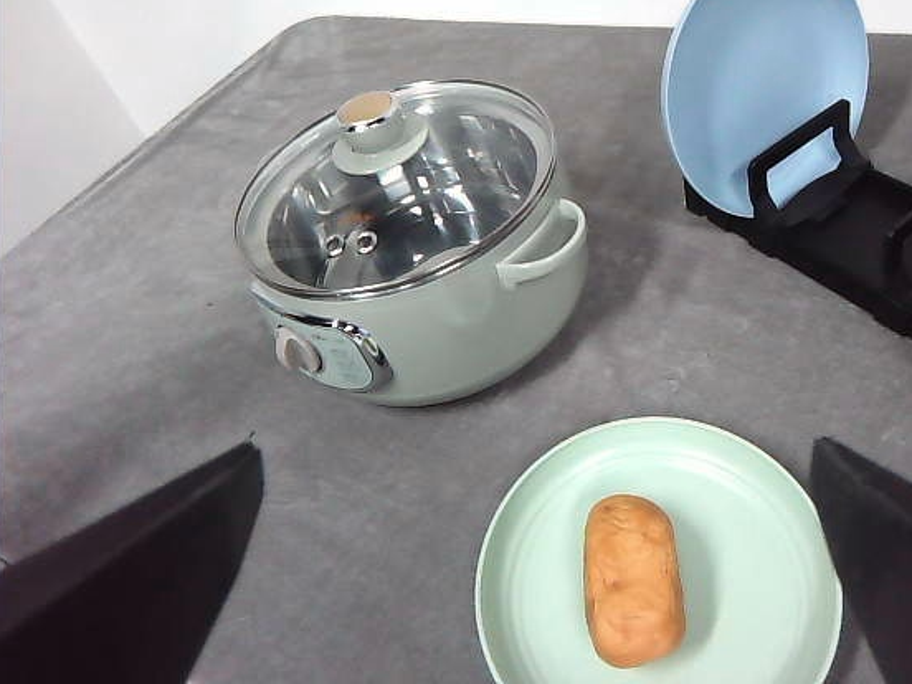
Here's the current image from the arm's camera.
**Suppose the image is rotated so its left edge becomes the top edge. Would the wide sage-green electric steamer be below or above the lumpy orange-brown potato?**
above

**Which way could the lumpy orange-brown potato slide in the image and risk hitting the wide sage-green electric steamer, right or left?**
left

